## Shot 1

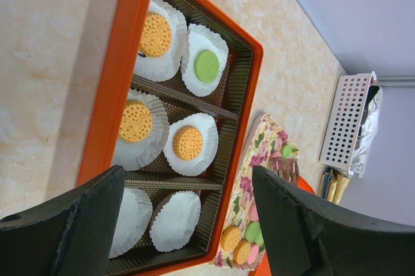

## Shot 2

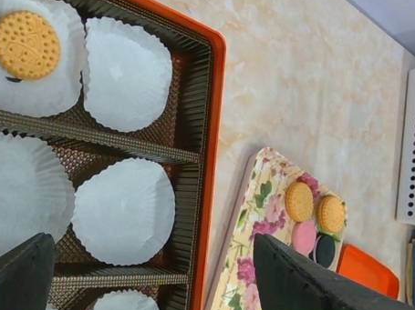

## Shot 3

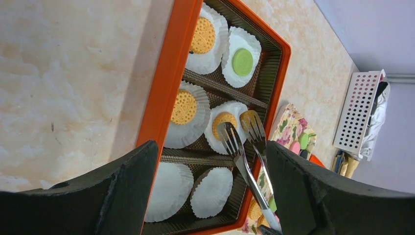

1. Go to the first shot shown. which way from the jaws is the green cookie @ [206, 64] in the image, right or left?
right
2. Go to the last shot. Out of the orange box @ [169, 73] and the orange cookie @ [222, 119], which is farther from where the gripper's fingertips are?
orange cookie
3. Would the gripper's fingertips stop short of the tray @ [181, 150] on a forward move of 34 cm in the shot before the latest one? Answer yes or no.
no
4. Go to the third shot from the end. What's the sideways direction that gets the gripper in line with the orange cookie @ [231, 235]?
right
